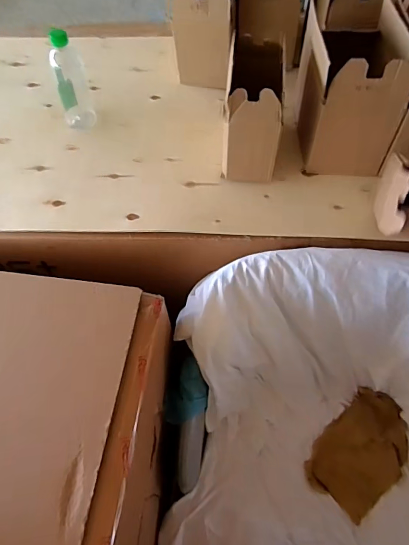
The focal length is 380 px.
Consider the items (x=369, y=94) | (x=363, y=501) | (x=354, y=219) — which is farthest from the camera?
(x=363, y=501)

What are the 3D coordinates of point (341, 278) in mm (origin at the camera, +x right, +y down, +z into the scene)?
(222, 7, 643)

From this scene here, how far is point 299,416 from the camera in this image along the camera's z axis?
2.663ft

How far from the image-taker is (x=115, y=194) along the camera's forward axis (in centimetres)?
73.1

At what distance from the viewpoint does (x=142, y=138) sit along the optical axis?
79.6 cm

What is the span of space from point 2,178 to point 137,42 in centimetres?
49.1

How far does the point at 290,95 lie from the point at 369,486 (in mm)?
812

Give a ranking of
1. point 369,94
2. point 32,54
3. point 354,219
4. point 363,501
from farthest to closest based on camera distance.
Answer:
1. point 32,54
2. point 363,501
3. point 354,219
4. point 369,94

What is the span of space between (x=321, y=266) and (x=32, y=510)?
571 millimetres

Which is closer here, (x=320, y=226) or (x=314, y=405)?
(x=320, y=226)

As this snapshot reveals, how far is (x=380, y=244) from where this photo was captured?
2.250ft

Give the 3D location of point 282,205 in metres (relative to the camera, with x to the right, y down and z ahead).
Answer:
(0.140, -0.122, 0.692)

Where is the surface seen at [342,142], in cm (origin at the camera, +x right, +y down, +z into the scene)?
(24.1, -23.1, 67.4)

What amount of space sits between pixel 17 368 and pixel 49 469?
16.1 centimetres

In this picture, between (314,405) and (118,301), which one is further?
(314,405)

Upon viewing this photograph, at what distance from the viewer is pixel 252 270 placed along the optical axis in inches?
25.72

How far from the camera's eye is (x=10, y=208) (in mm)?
723

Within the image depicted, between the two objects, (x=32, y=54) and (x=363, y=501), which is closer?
(x=363, y=501)

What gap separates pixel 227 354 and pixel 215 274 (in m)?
0.141

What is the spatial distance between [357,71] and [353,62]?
1.6 cm

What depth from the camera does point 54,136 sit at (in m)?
0.813

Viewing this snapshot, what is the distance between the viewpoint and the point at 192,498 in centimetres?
75.0

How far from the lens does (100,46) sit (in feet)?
2.983
